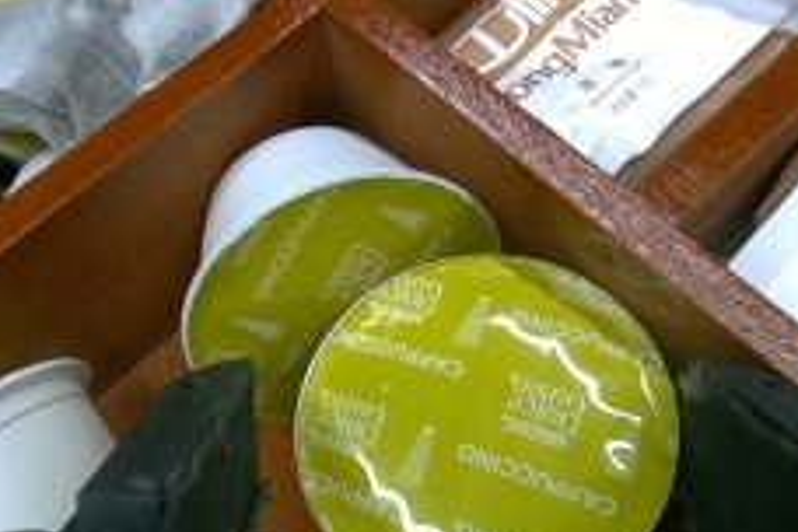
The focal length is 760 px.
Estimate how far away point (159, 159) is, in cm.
11.4
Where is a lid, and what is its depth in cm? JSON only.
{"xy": [488, 421], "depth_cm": 10.3}
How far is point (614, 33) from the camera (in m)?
0.133
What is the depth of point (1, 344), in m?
0.117
